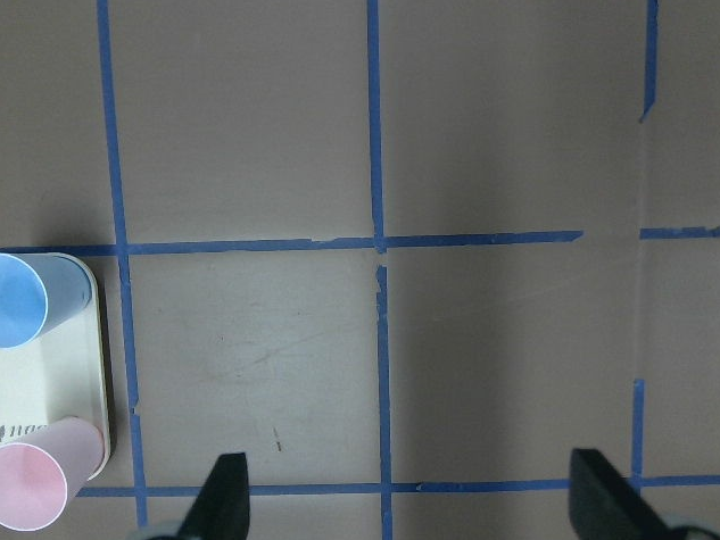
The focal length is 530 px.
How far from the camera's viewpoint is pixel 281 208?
485 millimetres

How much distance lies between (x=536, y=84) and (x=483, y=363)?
258 mm

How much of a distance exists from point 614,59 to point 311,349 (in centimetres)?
37.9

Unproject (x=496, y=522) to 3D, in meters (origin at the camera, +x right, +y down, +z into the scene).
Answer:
(0.135, 0.250, 0.518)

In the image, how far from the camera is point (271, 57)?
18.42 inches

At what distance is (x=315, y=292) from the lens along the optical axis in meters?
0.493

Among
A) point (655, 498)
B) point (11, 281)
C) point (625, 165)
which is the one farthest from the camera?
point (655, 498)

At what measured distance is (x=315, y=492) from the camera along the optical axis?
519mm

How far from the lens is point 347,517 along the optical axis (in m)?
0.521

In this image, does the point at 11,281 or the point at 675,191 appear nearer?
the point at 11,281

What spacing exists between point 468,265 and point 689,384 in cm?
24.2

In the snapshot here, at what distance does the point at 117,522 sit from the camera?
0.529 metres

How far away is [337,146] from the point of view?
476 millimetres

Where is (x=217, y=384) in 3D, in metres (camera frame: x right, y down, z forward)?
(-0.137, 0.111, 0.508)

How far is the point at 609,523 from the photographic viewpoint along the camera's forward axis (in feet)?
0.397

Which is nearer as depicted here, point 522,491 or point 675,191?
point 675,191

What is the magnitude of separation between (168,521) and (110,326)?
0.668 ft

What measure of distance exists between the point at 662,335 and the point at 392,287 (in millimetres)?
258

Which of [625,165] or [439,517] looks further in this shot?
[439,517]

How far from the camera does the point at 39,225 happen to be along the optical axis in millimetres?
493

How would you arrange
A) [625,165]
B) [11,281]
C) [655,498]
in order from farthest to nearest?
[655,498]
[625,165]
[11,281]

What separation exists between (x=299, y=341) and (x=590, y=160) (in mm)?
314

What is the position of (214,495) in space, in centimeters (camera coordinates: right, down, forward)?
(-3.4, 5.2, 12.3)
